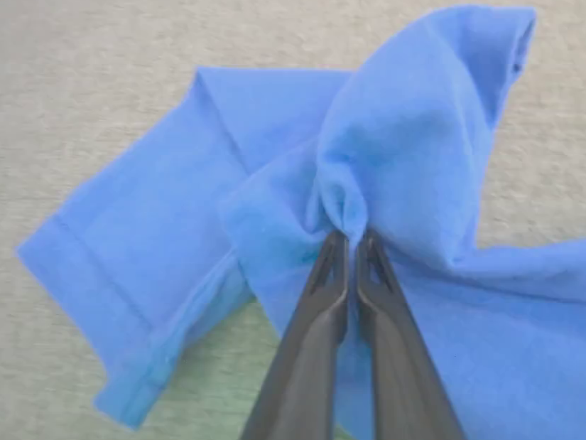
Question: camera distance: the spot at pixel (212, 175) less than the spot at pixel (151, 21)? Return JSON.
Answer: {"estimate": true}

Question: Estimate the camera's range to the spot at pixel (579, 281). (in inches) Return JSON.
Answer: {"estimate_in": 4.0}

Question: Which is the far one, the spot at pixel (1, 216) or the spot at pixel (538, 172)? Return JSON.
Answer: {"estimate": "spot at pixel (1, 216)"}

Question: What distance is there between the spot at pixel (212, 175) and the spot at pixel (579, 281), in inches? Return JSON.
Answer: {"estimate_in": 5.7}

